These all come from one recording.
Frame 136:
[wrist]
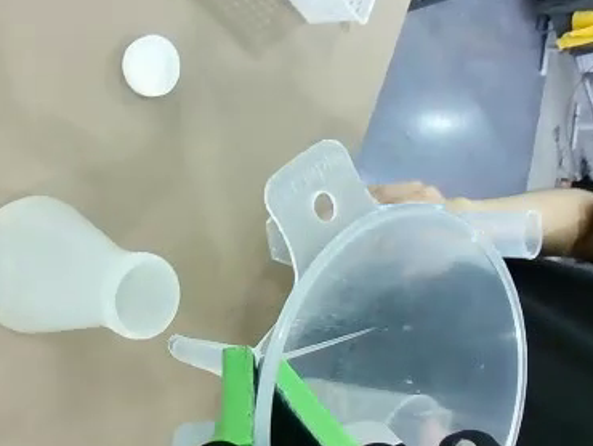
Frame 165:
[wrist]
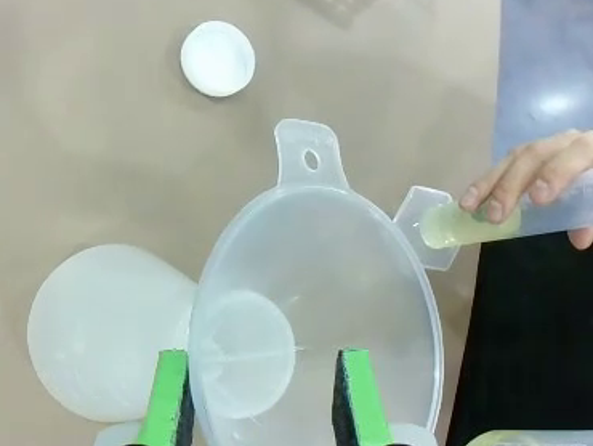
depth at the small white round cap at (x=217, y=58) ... 39.3 centimetres
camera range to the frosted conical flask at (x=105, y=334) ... 33.2 centimetres
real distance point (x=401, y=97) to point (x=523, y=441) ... 31.7 centimetres
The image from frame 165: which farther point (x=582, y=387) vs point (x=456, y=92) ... point (x=456, y=92)
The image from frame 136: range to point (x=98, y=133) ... 45.6 centimetres
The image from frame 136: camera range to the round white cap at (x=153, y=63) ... 48.4 centimetres
